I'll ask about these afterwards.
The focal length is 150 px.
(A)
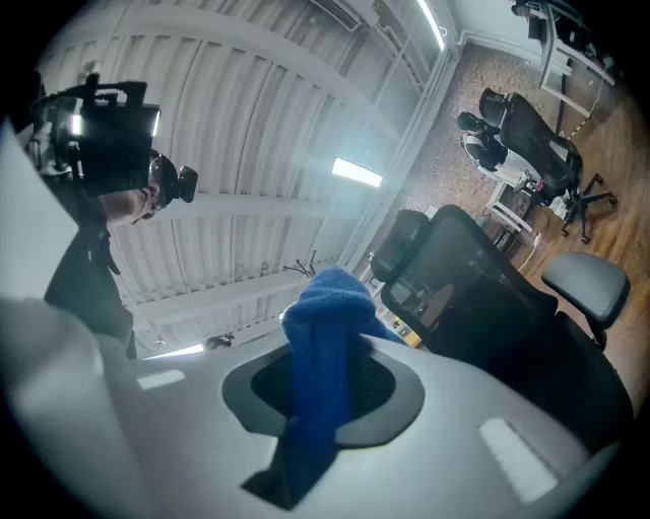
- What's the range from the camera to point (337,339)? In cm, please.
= 8.2
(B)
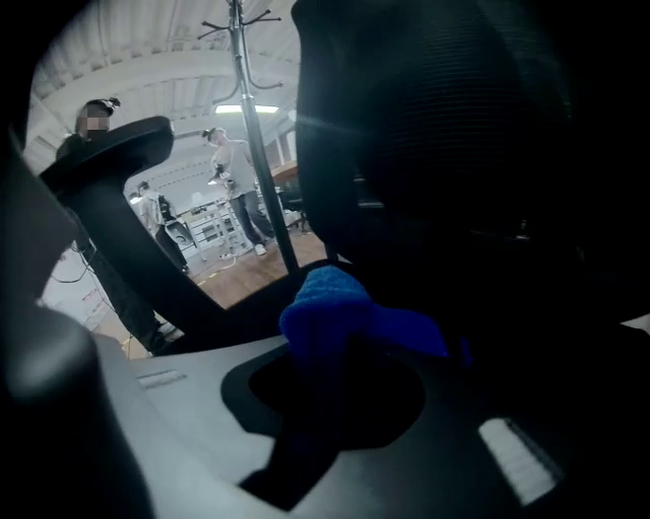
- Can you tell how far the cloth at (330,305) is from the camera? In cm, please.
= 7.8
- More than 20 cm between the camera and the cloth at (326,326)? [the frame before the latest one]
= No
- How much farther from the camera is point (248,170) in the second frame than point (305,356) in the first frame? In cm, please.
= 134.7
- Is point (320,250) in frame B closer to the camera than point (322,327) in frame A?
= No
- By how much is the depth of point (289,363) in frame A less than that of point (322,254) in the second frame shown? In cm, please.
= 125.8
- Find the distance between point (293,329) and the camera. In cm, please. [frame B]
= 7.7
